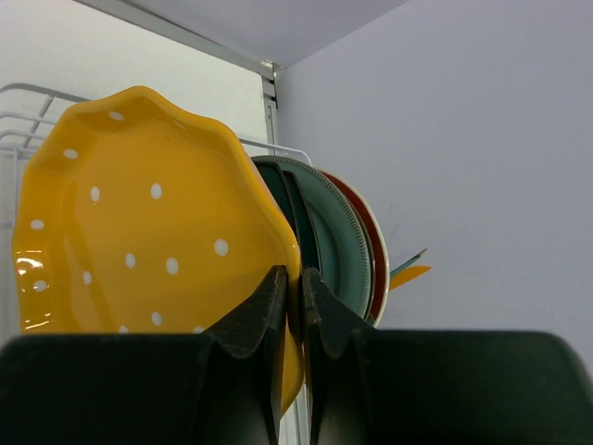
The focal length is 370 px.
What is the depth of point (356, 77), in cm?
53.3
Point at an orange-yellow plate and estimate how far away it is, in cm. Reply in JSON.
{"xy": [149, 213], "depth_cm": 17.5}
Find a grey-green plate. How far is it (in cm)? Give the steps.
Position in the image: (340, 235)
Opposite edges: (287, 157), (369, 297)
Size in the image = sqrt((369 - 287)^2 + (297 - 157)^2) = 162 px
Physical size: about 14.2 cm
Distance from the camera = focal length * physical size / size in the image = 370 * 14.2 / 162 = 32.4 cm
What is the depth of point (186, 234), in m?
0.16
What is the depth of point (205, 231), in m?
0.16
